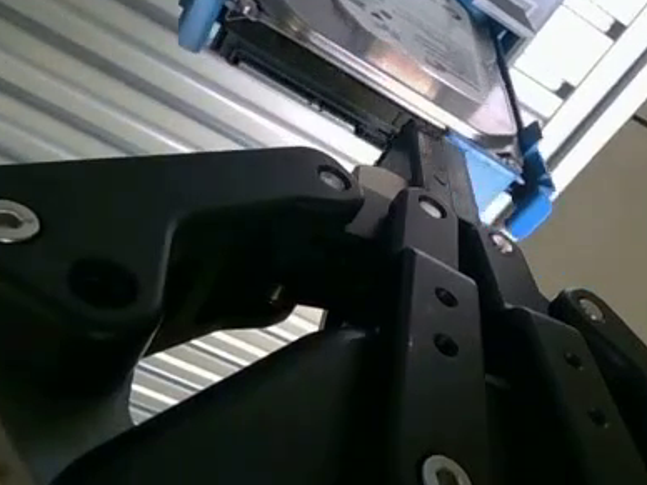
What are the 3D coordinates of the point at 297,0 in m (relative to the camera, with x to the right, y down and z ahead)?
(-0.007, -0.069, 0.186)

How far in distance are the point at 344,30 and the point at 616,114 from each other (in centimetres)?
21.4

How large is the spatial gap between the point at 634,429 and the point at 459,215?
50 mm

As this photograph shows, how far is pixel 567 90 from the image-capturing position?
33.5 centimetres

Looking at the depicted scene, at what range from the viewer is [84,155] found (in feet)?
1.268

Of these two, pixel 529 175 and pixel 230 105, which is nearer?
pixel 529 175

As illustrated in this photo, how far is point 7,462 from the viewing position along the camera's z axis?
0.071m

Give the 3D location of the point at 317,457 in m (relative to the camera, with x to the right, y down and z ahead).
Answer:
(0.000, 0.023, 0.073)

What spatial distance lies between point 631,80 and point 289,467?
322mm

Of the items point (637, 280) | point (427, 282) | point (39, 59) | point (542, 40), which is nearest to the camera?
point (427, 282)

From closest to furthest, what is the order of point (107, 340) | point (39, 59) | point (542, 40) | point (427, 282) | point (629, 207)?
1. point (107, 340)
2. point (427, 282)
3. point (542, 40)
4. point (39, 59)
5. point (629, 207)

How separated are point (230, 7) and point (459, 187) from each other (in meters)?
0.077

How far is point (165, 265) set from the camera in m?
0.082

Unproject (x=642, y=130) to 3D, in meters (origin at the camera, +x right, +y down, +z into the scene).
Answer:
(0.623, -0.216, 1.215)

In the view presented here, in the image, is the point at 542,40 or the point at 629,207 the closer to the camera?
the point at 542,40

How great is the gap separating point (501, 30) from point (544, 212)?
0.437 ft

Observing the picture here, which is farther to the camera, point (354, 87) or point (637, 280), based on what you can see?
point (637, 280)

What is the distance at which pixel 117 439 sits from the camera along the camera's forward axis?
0.068 meters

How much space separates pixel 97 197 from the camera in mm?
86

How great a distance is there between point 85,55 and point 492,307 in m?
0.305

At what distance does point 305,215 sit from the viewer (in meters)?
0.105

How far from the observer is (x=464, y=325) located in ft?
0.296

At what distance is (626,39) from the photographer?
12.37 inches
